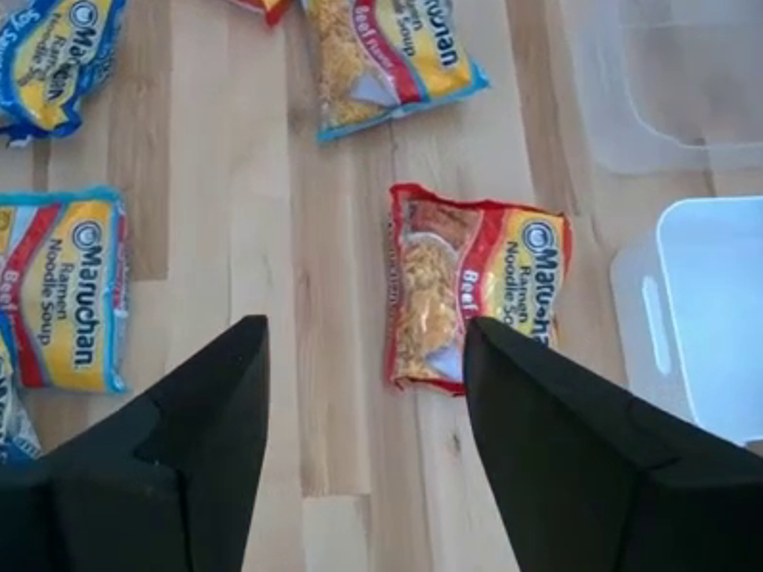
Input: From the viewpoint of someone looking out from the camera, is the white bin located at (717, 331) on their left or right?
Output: right
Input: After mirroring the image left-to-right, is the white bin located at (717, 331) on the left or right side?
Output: left
